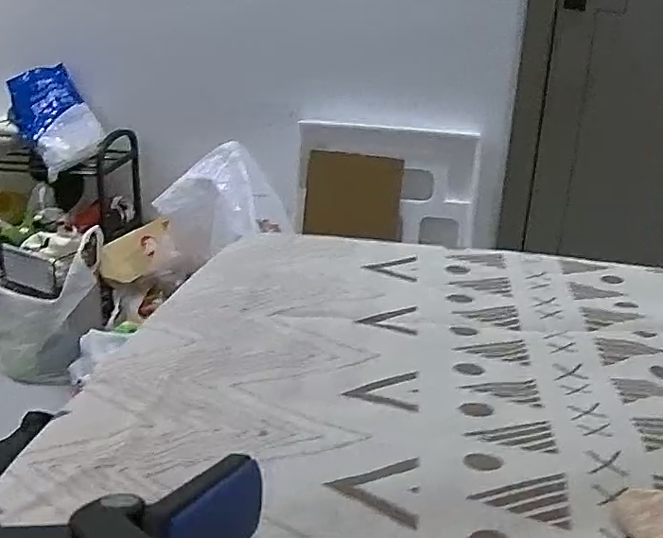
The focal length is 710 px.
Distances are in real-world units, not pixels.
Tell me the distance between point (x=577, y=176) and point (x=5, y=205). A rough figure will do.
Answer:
About 1.6 m, straight-line.
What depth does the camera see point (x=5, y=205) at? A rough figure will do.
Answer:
About 1.9 m from the camera.
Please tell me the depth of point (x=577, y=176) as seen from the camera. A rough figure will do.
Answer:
Estimated at 1.7 m.
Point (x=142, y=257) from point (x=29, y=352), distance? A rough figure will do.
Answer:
Estimated: 0.4 m.
